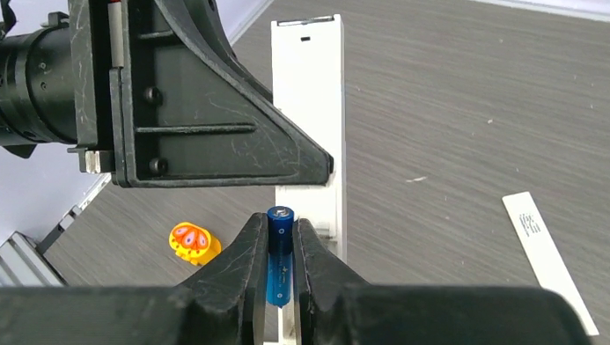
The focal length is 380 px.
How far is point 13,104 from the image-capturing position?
6.93 inches

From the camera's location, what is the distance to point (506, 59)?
543 millimetres

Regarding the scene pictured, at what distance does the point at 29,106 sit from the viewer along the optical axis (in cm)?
17.3

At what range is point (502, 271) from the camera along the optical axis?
400 mm

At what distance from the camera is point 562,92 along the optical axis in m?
0.493

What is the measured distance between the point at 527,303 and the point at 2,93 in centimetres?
22.2

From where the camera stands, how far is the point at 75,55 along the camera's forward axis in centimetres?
15.3

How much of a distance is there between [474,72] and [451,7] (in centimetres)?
14.9

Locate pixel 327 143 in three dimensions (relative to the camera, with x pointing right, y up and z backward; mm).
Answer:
(9, 12, -161)

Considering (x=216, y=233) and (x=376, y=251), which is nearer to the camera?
(x=376, y=251)

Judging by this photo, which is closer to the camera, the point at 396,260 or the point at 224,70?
the point at 224,70

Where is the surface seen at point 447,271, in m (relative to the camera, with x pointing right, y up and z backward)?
(0.153, -0.107, -0.413)

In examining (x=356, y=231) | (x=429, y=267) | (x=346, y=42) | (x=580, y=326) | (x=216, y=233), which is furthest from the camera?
(x=346, y=42)

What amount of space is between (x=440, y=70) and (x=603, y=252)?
303 millimetres

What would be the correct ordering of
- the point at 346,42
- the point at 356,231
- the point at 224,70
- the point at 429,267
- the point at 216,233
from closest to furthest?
1. the point at 224,70
2. the point at 429,267
3. the point at 356,231
4. the point at 216,233
5. the point at 346,42

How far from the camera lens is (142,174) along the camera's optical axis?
155 millimetres

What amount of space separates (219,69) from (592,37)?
577 mm

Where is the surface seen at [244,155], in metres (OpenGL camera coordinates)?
(-0.026, 0.007, -0.159)

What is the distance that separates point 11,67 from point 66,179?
0.555 meters

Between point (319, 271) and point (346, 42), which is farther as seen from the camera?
point (346, 42)

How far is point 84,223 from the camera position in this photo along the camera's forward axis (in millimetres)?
582

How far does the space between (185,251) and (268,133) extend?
360mm

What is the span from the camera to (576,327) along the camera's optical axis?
33mm
